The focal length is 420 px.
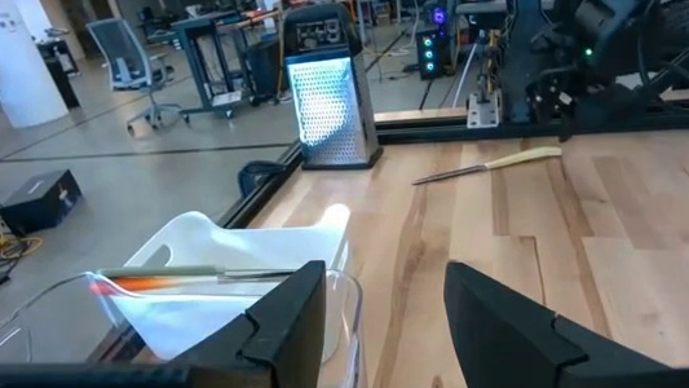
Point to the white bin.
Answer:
[243, 260]

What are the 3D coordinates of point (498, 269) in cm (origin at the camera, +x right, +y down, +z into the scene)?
(15.1, 7.4, 40.6)

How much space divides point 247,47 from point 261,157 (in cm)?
174.1

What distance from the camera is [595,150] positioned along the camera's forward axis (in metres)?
0.584

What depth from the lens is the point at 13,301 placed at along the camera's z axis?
2.091 meters

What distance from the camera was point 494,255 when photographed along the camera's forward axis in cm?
42.5

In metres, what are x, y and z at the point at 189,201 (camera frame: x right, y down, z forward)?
(-1.027, 0.049, 2.781)

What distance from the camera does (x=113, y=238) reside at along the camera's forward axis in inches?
98.04

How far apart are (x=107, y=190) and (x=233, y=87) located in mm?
1947

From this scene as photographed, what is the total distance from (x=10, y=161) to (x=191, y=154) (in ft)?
6.629

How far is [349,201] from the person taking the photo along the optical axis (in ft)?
1.926

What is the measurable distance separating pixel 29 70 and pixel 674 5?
5936 millimetres

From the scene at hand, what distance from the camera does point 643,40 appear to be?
1.271ft

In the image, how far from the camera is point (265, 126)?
3887 mm

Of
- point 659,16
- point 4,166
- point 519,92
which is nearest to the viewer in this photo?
point 659,16

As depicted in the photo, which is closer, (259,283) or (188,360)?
(188,360)

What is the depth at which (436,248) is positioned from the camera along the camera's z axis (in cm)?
45.3

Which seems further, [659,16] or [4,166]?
[4,166]
